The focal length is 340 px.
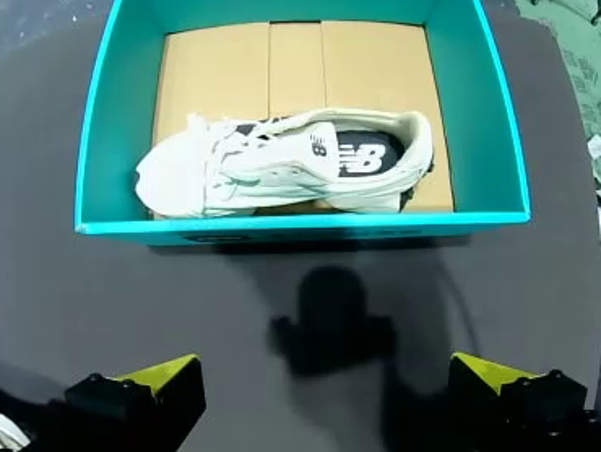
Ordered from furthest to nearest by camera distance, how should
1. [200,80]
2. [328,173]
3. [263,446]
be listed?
[200,80]
[263,446]
[328,173]

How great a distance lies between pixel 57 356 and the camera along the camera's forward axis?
1.152 ft

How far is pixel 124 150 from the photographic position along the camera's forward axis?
12.20 inches

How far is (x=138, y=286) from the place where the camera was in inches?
14.33

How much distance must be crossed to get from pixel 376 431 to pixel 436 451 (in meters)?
0.091

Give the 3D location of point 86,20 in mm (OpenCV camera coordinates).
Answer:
(-358, -339, 411)

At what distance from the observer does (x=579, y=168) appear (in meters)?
0.389

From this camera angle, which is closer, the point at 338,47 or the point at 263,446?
the point at 263,446

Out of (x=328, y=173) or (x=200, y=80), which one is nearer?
(x=328, y=173)

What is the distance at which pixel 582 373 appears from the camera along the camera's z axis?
34.9 centimetres

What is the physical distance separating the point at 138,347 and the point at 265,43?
40.1 centimetres

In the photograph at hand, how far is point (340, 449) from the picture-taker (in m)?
0.340

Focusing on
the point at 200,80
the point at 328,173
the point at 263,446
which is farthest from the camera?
the point at 200,80

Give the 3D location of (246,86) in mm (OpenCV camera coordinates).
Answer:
(-67, -167, 387)

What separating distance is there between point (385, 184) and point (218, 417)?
311 mm

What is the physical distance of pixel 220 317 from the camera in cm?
36.0

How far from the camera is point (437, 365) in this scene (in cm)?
35.4

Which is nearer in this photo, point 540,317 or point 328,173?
point 328,173

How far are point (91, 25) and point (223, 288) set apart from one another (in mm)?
470

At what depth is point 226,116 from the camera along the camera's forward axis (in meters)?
0.383

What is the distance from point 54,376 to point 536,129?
0.757 m

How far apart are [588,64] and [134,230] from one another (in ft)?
7.211

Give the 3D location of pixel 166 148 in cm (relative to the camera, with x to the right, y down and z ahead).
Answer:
(-13.2, -7.6, 31.6)
